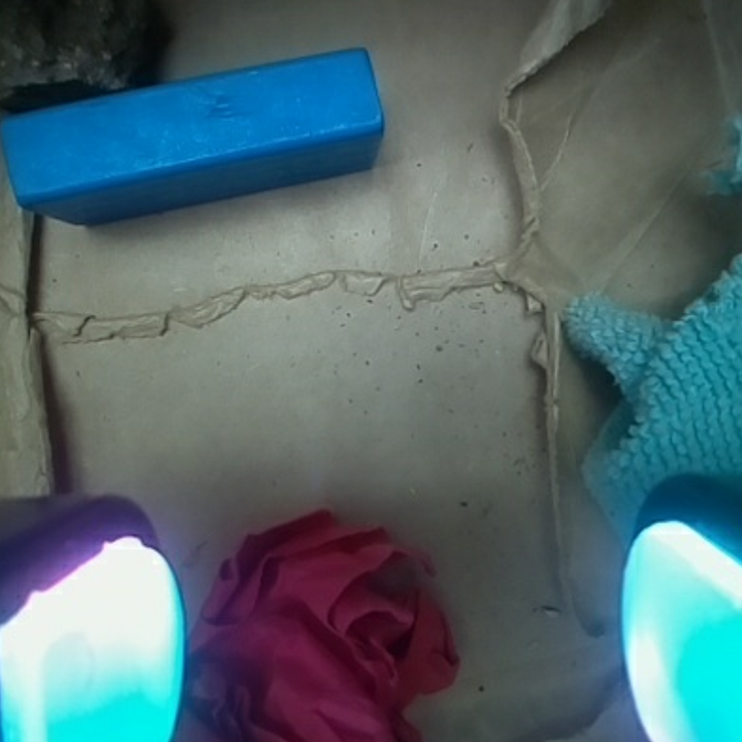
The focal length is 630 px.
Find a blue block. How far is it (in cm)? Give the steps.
Position in the image: (110, 157)
Opposite edges: (10, 178), (380, 104)
Span in the image = √((380 − 10)² + (178 − 104)²) = 377 px
True span ≈ 5.9 cm
Distance from the camera = focal length × true span ÷ span in the image = 630 × 5.9 ÷ 377 = 9.9 cm
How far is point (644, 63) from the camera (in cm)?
12.4
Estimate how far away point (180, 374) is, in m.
0.126
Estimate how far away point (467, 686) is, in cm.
13.0
